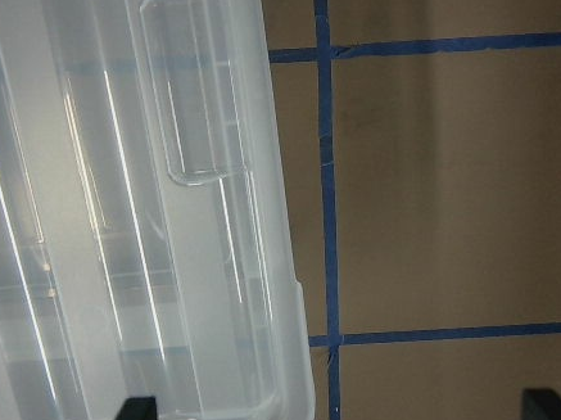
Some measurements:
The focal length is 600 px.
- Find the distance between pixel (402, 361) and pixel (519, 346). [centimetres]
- 10.0 cm.
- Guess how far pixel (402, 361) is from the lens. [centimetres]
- 51.4 cm.
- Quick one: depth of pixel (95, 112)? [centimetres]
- 38.9 cm.
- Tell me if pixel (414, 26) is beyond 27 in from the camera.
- No.
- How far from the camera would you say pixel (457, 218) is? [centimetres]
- 47.4 cm.
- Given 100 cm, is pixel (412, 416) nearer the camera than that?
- Yes.
